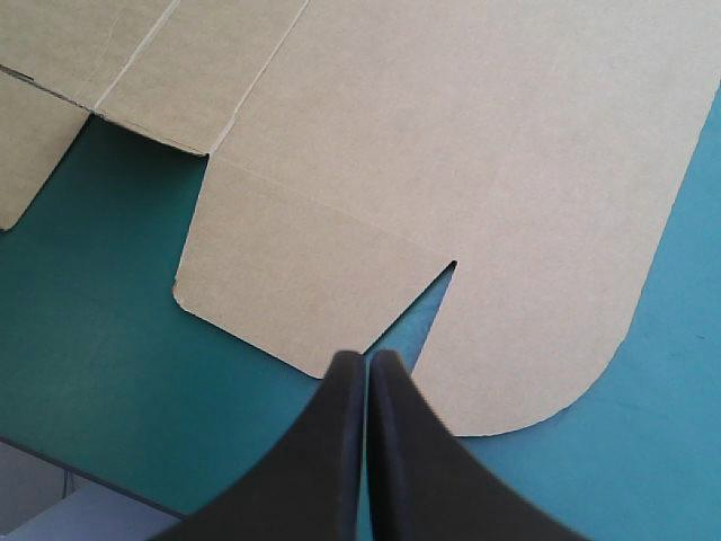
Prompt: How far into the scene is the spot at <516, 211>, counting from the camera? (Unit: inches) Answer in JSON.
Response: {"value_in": 13.4}

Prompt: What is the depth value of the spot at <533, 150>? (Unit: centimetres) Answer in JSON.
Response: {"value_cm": 35.5}

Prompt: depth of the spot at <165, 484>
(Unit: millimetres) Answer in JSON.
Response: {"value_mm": 309}

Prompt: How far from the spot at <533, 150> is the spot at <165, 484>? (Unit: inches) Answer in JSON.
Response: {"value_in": 11.6}

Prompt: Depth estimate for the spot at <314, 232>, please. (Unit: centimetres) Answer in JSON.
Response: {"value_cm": 35.0}

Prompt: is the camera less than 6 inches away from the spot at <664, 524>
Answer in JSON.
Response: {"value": false}

